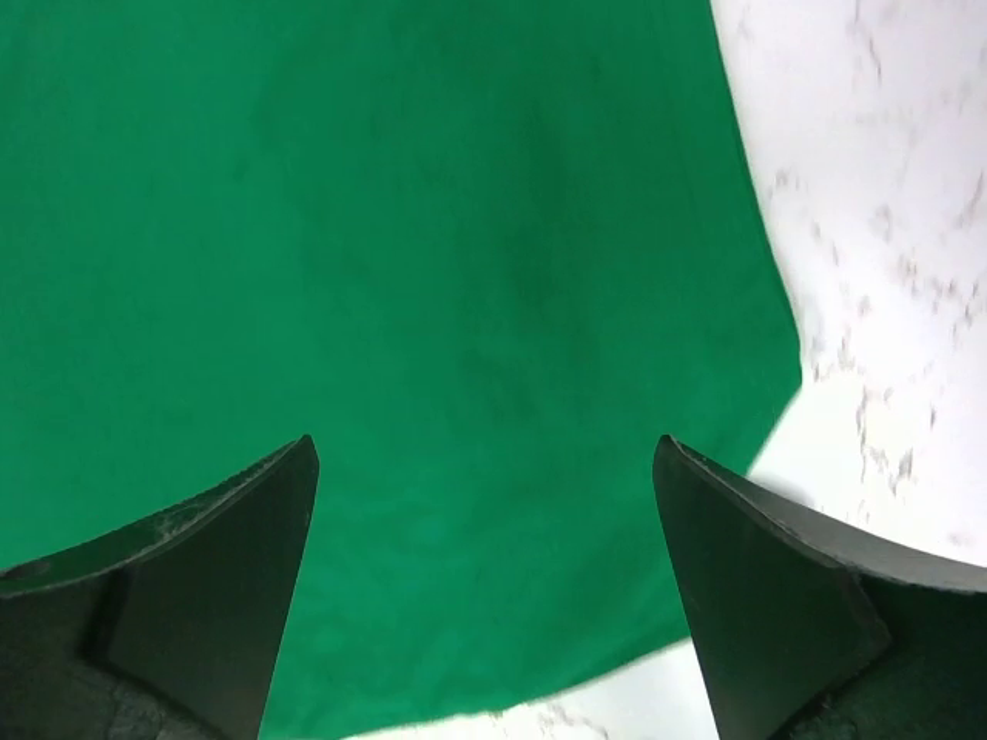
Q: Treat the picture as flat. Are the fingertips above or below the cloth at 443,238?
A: Below
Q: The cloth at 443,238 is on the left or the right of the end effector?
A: Left
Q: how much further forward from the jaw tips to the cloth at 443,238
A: 121 millimetres
